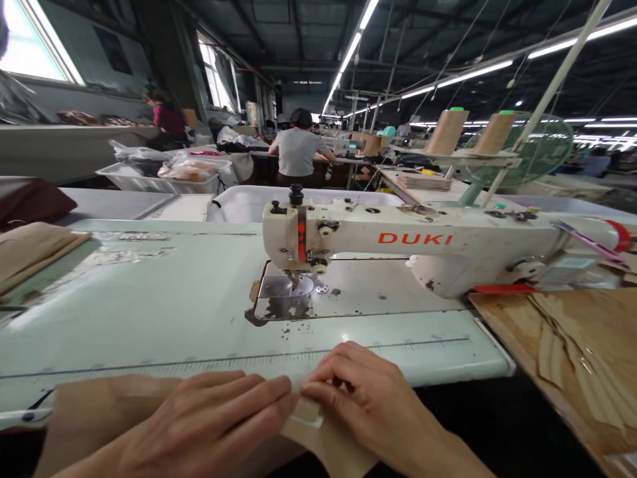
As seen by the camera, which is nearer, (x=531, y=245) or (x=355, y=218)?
(x=355, y=218)

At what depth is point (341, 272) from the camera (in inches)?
17.65

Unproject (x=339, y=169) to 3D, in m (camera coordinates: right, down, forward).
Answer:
(0.226, -1.003, 2.192)

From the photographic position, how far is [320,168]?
7.222 ft

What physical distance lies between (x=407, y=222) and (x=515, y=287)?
0.293 metres

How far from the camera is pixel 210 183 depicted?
1370mm

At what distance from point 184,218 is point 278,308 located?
22.79 inches

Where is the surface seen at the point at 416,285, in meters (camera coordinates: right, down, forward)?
(0.209, 0.132, 0.422)

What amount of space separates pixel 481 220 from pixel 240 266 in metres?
0.450

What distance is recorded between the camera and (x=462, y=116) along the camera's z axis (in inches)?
14.66

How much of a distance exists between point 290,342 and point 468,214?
363 millimetres

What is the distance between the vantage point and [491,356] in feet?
0.952

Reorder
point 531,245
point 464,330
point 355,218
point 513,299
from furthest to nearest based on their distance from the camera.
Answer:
point 513,299
point 464,330
point 531,245
point 355,218

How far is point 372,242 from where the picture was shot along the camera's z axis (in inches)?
10.89

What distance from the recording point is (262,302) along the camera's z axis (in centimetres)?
36.8

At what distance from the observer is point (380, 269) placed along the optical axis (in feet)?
1.516

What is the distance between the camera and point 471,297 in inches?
14.28

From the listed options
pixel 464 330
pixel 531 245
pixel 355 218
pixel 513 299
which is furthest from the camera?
pixel 513 299

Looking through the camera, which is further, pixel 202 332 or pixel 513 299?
pixel 513 299

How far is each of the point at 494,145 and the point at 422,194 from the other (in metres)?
0.814

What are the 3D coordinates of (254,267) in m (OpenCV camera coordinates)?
(-0.135, 0.081, 0.451)

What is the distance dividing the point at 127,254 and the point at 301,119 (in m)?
1.678

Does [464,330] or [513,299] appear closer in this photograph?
[464,330]
